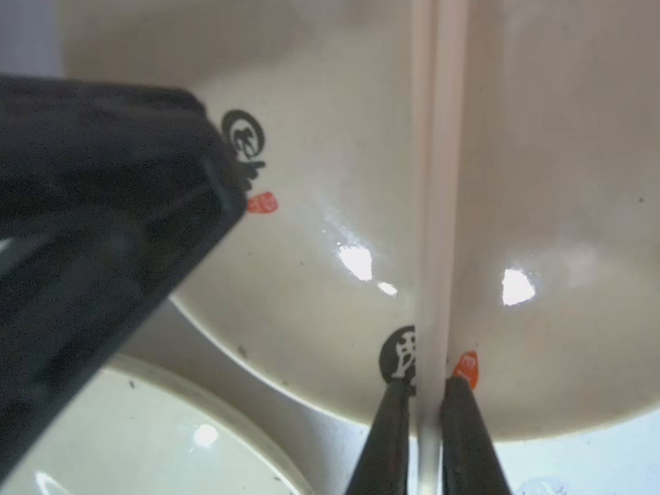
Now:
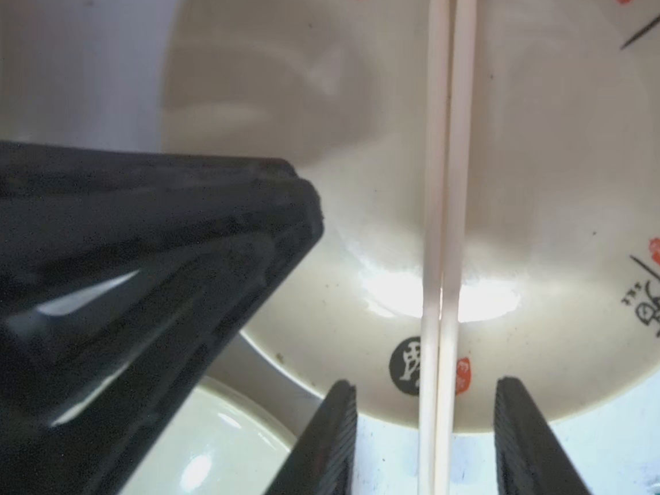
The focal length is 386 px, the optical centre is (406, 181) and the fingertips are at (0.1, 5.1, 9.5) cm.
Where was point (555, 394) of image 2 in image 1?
[582, 399]
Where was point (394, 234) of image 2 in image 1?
[384, 200]
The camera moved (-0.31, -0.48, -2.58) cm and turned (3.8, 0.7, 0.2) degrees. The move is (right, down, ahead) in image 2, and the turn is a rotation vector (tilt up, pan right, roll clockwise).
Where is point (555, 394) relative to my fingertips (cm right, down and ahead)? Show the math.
In image 1: (582, 399)
Lens distortion: small
With the camera's turn undone = (582, 399) rotated by (-3.8, -0.7, -0.2) degrees = (584, 432)
Parallax in y = 432 - 394 = 38 px
Pixels from centre = 432 - 181 = 251 px
Depth = (focal length · move down - pixels from centre · move ahead) / parallax = (386 · (-0.48) - 251 · (-2.58)) / 38 = (-185.28 - (-647.58)) / 38 = 462.3 / 38 = 12.2 cm
Right of the camera ≈ 4.6 cm
Down from the camera ≈ 6.3 cm
From the fingertips = (right, down, depth) - fingertips = (4.6, 6.3, 12.2) - (0.1, 5.1, 9.5) = (4.5, 1.2, 2.7) cm
Would closing now pinch that exact spot? no
